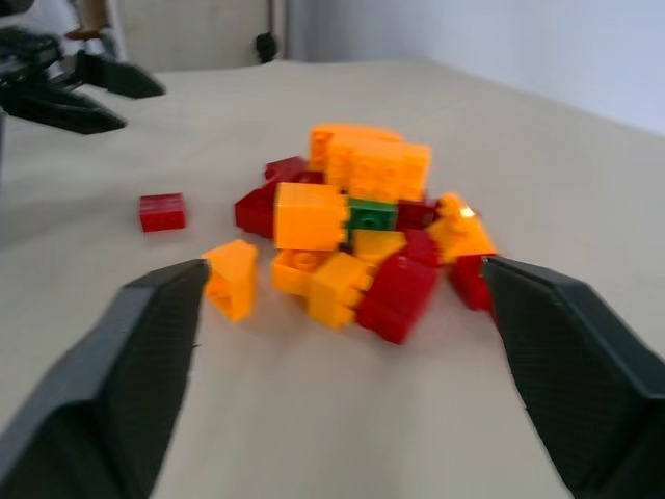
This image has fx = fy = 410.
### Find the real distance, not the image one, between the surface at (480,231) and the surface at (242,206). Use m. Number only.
0.160

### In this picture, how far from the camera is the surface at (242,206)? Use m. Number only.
0.284

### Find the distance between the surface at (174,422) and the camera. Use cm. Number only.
7.8

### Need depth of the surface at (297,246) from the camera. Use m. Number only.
0.240

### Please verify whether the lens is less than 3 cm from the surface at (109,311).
No

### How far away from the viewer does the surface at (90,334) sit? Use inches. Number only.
2.5

